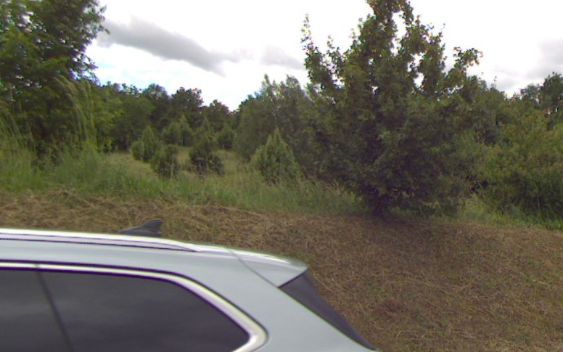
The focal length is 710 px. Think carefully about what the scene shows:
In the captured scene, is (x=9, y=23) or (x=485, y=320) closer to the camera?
(x=485, y=320)

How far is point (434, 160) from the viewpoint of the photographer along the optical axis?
923cm

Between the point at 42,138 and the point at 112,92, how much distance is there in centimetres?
166

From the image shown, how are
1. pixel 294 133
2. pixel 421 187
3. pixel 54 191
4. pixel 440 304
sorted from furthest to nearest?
pixel 294 133, pixel 421 187, pixel 54 191, pixel 440 304

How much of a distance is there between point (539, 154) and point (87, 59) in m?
7.75

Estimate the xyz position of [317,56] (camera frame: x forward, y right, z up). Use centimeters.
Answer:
(970, 52, 152)

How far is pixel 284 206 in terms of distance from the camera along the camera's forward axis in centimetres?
917

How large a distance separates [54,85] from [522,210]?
24.6 feet

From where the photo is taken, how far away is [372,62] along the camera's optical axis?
9551 millimetres

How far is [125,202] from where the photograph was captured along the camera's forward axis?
8.11m

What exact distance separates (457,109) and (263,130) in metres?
65.7

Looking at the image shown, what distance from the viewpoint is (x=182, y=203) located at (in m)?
8.55

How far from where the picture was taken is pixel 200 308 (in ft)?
10.5

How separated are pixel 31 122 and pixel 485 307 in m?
9.19

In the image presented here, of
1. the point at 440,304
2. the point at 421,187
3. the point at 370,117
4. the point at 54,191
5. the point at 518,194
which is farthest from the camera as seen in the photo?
the point at 518,194

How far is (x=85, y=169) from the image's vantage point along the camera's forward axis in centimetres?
857

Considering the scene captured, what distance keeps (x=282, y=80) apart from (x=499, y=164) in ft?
211

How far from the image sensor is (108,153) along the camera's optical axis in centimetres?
865

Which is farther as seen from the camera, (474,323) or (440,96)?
(440,96)

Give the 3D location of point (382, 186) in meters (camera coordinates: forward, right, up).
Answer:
(9.31, 1.35, -0.13)

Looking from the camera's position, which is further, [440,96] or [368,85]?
[368,85]

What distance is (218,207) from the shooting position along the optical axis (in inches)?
342

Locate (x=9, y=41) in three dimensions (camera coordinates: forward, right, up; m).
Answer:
(10.24, -3.52, 1.69)
